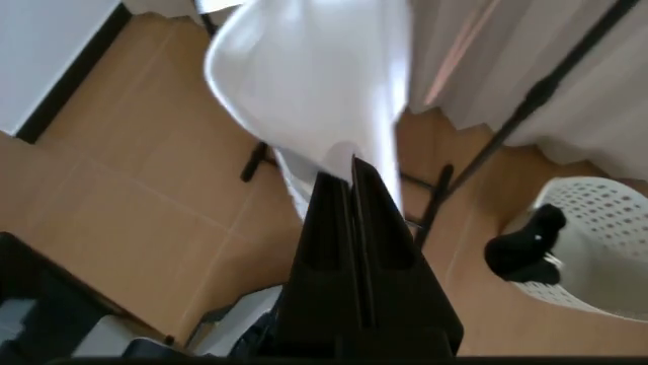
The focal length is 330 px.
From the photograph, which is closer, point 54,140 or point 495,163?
point 495,163

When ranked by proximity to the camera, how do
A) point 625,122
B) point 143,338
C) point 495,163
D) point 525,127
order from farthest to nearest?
1. point 495,163
2. point 525,127
3. point 625,122
4. point 143,338

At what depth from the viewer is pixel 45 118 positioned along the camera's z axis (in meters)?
1.608

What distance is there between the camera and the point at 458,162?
53.99 inches

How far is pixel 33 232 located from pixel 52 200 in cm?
15.3

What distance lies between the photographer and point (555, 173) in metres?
1.334

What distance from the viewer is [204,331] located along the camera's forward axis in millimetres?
1034

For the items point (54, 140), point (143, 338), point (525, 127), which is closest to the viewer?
point (143, 338)

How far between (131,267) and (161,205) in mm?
276

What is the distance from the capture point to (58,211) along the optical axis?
1447mm

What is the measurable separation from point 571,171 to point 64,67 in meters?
2.388

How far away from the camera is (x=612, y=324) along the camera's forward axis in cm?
114.3

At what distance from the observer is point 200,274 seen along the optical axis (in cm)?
131.0

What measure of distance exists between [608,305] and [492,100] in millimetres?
753

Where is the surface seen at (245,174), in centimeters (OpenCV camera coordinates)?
(-33.0, -3.8, 141.7)

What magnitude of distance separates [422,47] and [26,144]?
1.862 meters

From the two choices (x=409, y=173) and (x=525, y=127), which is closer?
(x=525, y=127)

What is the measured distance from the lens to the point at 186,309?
4.163 feet

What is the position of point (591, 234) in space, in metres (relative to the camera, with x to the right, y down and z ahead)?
(0.950, 0.179, 1.142)

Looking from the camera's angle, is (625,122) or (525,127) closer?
(625,122)

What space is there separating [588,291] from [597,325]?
0.557ft

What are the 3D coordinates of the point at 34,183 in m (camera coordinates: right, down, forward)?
(-1.334, -0.004, 1.504)

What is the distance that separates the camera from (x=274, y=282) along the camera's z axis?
1.279 metres
